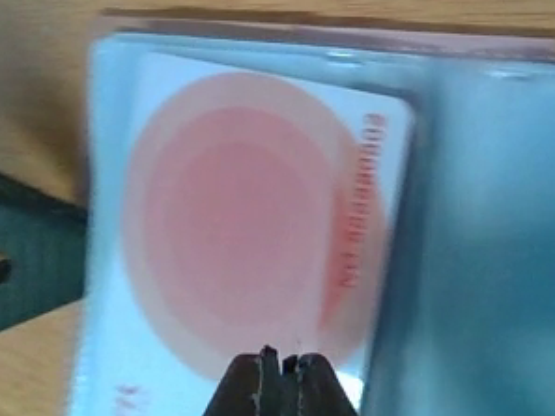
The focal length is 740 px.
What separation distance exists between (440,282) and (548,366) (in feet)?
0.058

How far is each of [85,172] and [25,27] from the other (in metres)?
0.041

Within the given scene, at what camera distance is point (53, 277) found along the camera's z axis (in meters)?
0.145

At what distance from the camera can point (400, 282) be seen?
0.109m

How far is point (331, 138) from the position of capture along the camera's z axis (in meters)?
0.113

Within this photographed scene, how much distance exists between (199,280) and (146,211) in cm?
1.7

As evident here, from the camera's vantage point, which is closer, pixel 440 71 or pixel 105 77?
pixel 440 71

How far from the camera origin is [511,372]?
0.098m

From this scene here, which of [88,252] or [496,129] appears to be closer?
[496,129]

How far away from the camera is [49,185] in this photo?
0.173 meters

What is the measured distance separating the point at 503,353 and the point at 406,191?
2.6 cm

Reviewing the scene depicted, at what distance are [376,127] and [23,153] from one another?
0.104m

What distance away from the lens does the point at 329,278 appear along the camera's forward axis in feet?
0.374

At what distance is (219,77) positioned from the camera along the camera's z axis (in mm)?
125

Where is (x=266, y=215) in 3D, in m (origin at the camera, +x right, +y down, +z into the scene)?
(-0.002, 0.001, 0.120)

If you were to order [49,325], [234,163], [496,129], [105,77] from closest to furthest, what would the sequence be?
1. [496,129]
2. [234,163]
3. [105,77]
4. [49,325]

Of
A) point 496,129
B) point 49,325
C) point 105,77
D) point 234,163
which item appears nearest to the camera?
point 496,129

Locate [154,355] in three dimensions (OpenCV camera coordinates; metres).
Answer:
(-0.023, 0.027, 0.138)

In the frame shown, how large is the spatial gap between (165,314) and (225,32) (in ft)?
0.175

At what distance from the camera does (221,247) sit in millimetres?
127

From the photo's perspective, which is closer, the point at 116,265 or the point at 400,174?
the point at 400,174

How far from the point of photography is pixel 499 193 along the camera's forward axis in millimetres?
99

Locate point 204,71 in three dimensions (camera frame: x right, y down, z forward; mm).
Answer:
(-13, -24, 127)
